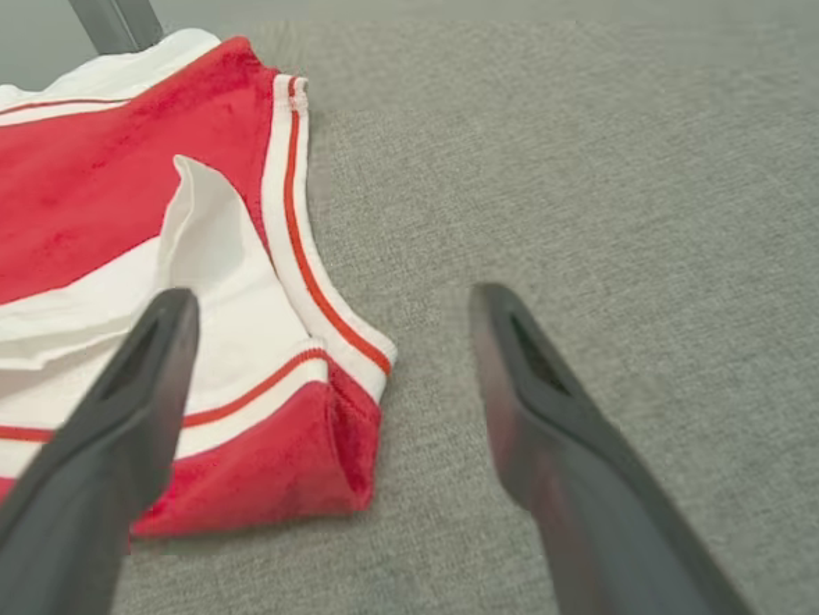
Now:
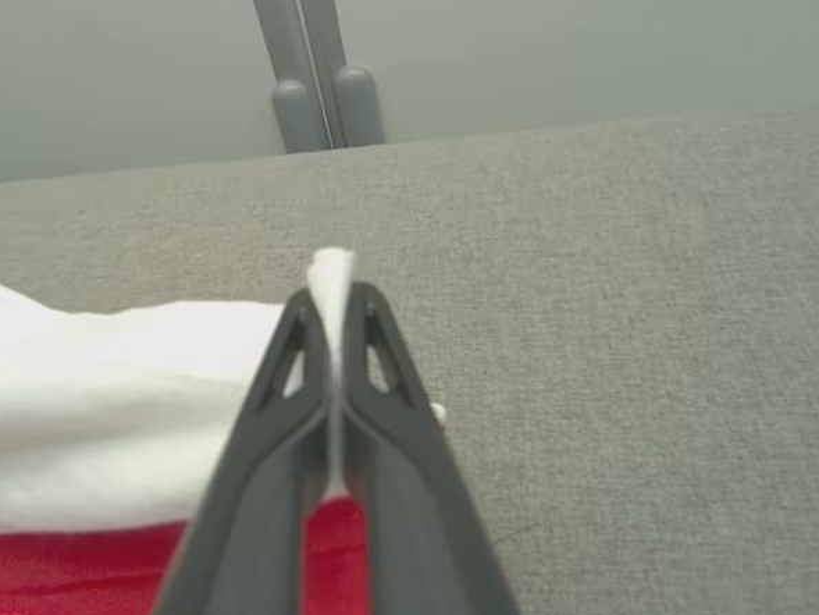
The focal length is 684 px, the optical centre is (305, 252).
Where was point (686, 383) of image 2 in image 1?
[439, 66]
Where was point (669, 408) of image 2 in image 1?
[430, 82]
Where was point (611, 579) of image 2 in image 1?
[405, 175]
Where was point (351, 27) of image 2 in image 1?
out of view
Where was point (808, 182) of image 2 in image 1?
out of view
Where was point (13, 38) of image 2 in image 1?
out of view
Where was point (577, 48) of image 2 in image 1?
out of view
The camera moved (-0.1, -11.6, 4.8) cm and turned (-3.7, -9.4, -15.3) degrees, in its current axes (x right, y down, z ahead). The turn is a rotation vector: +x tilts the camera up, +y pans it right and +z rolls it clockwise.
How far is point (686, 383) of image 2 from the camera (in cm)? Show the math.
Match in image 1: (439, 66)
Lens distortion: small
Corrected for the turn = (439, 66) rotated by (3.7, 9.4, 15.3) degrees = (618, 68)
Shift in y = 68 - 383 = -315 px
Pixels from centre = 68 - 252 = -184 px
Depth = (focal length * move down - pixels from centre * move ahead) / shift = (684 * (-11.6) - (-184) * 4.8) / (-315) = (-7934.4 - (-883.2)) / (-315) = -7051.2 / (-315) = 22.4 cm
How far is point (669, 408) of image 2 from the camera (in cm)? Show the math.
Match in image 1: (430, 82)
Lens distortion: small
Corrected for the turn = (430, 82) rotated by (3.7, 9.4, 15.3) degrees = (603, 82)
Shift in y = 82 - 408 = -326 px
Pixels from centre = 82 - 252 = -170 px
Depth = (focal length * move down - pixels from centre * move ahead) / shift = (684 * (-11.6) - (-170) * 4.8) / (-326) = (-7934.4 - (-816)) / (-326) = -7118.4 / (-326) = 21.8 cm
